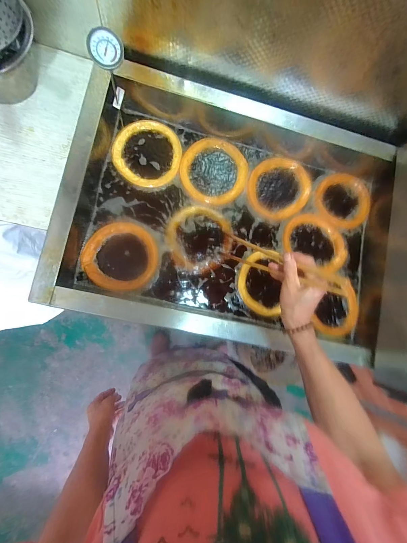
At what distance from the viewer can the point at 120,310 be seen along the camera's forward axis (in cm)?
51.9

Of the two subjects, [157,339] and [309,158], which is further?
[157,339]

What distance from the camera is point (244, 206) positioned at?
0.696 m

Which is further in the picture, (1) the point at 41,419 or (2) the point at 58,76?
(1) the point at 41,419

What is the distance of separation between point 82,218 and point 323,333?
0.696 meters

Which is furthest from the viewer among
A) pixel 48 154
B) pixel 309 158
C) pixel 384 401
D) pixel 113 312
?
pixel 384 401

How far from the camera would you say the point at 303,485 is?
0.633ft

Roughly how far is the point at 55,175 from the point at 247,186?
474 mm

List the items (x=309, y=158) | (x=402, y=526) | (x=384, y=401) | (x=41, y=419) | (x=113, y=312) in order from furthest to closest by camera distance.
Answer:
(x=41, y=419), (x=384, y=401), (x=309, y=158), (x=113, y=312), (x=402, y=526)

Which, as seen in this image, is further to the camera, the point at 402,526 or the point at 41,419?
the point at 41,419

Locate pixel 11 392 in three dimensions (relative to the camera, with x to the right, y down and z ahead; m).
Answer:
(-0.873, 0.555, 1.153)

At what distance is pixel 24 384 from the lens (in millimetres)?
1166

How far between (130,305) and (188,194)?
0.335 metres

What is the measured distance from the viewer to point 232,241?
67.0 centimetres

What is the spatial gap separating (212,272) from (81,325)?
0.908 metres

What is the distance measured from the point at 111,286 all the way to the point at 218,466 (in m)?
0.485

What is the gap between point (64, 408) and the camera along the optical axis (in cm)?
117.5

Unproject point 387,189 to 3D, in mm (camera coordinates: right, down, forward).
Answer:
(488, -214, 662)

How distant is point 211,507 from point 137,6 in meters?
0.812

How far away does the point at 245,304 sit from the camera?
2.107ft

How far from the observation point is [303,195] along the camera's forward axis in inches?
28.32

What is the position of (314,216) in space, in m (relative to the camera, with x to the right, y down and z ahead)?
(0.314, -0.152, 0.708)

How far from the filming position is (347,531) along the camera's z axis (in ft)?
0.532
